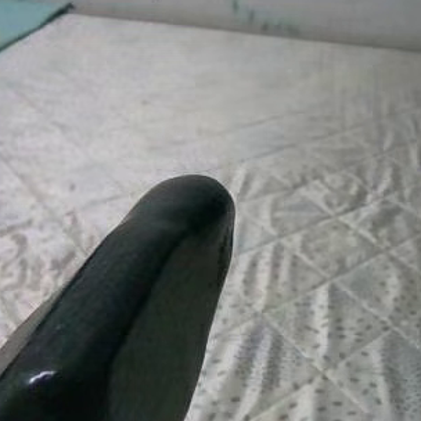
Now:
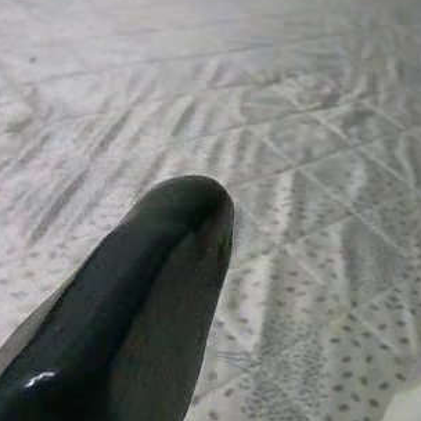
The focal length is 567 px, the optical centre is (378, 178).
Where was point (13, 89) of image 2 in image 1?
[54, 221]
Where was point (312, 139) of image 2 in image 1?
[343, 246]
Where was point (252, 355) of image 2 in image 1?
out of view
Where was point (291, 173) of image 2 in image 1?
[326, 287]
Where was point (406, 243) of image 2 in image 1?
out of view
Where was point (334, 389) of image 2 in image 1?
out of view
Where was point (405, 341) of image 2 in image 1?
out of view
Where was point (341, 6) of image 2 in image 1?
[359, 94]
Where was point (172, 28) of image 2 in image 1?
[199, 138]
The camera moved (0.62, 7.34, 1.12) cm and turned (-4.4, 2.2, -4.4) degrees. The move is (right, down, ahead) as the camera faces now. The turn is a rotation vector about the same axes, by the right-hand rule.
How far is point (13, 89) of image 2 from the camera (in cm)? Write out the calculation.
Match in image 1: (54, 221)
Lens distortion: too large to triangulate
Estimated depth: about 64.1 cm
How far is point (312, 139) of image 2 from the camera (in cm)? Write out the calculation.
Match in image 1: (343, 246)
Lens distortion: small
Corrected for the turn = (343, 246) rotated by (4.4, -2.2, 4.4) degrees = (318, 199)
Shift in y = 199 - 139 = 60 px
Pixels from centre = 199 - 178 = 21 px
Depth = (focal length * move down - pixels from centre * move ahead) / shift = (567 * 7.34 - 21 * 1.12) / 60 = (4161.78 - 23.52) / 60 = 4138.26 / 60 = 69.0 cm
